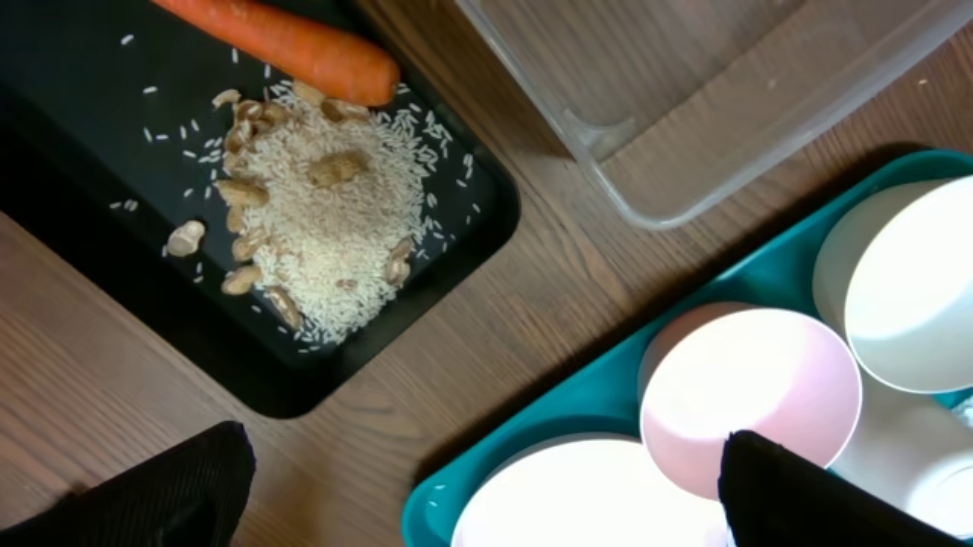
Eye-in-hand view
From the current fingertip position, the black tray located at x=82, y=161 is reached by moving 215 millimeters to the left, 12 millimeters up and 188 millimeters forward.
Looking through the camera, the pink bowl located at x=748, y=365 is about 296 millimeters away.
The up/down offset of the carrot from the tool axis, in the tool frame, is 66 millimeters up.
Measured from the fingertips, the teal tray located at x=593, y=403 is 235 millimeters away.
To bring the tool in line with the carrot, nudge it left.
